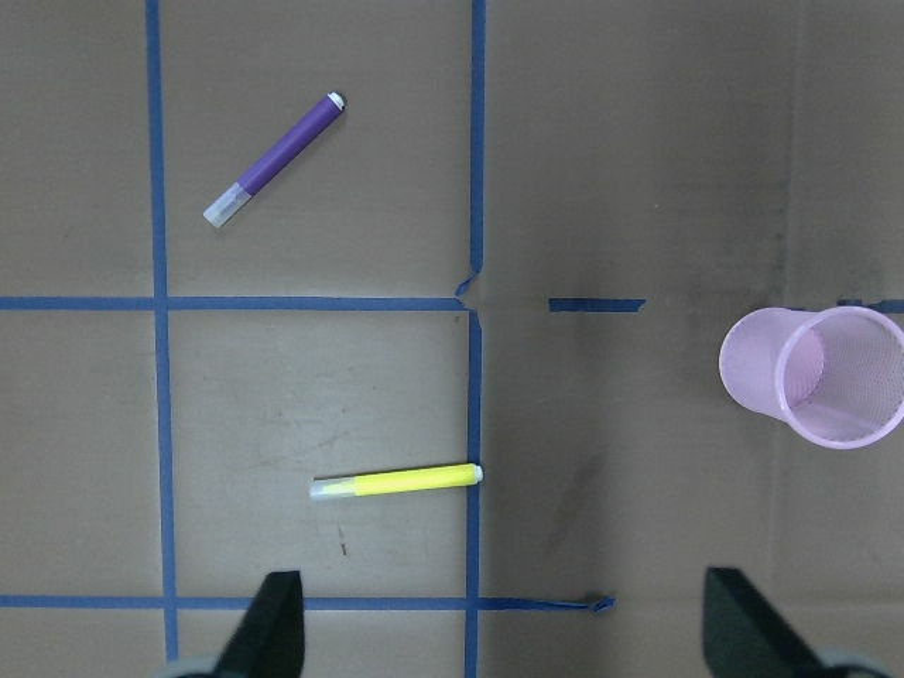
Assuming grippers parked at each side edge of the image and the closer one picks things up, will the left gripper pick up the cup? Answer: no
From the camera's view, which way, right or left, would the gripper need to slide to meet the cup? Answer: right
